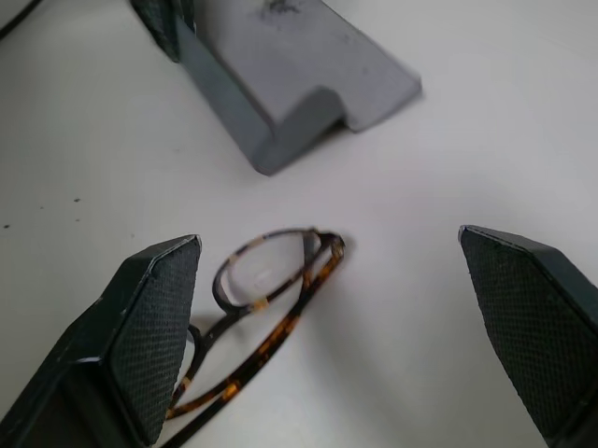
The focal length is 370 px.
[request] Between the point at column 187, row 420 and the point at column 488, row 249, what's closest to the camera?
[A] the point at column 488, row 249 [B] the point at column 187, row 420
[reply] [A]
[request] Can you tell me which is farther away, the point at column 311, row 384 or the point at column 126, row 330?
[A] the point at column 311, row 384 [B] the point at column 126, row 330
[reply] [A]
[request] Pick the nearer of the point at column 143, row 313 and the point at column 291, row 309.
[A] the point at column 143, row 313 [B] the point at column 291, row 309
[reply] [A]
